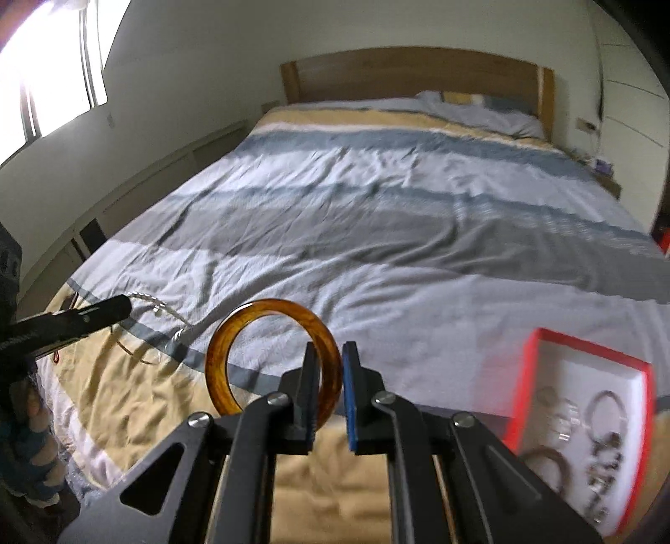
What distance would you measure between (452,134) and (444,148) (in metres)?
0.266

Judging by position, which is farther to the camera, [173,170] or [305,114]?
[173,170]

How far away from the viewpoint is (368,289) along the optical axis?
1.026 feet

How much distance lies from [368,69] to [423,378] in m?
1.740

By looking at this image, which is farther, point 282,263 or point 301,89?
point 301,89

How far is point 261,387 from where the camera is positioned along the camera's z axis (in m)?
0.237

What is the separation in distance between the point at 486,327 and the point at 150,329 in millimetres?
446

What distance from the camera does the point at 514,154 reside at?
2.215ft

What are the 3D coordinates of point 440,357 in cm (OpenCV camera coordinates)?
(10.9, 7.7, 23.4)

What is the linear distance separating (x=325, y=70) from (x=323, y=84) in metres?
0.111

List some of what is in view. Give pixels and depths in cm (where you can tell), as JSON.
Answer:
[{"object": "bed", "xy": [377, 201], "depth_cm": 47.4}, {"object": "amber bangle", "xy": [272, 356]}, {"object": "red box", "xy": [586, 423]}]

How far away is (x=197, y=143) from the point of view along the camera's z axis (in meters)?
1.403

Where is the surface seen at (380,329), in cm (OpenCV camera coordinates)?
(5.2, 5.2, 26.9)

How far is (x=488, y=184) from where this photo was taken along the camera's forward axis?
0.498 metres

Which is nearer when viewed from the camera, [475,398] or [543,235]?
[475,398]

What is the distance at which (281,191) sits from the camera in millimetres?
579

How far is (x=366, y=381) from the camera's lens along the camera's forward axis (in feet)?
0.294

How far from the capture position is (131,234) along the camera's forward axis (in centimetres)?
58.1
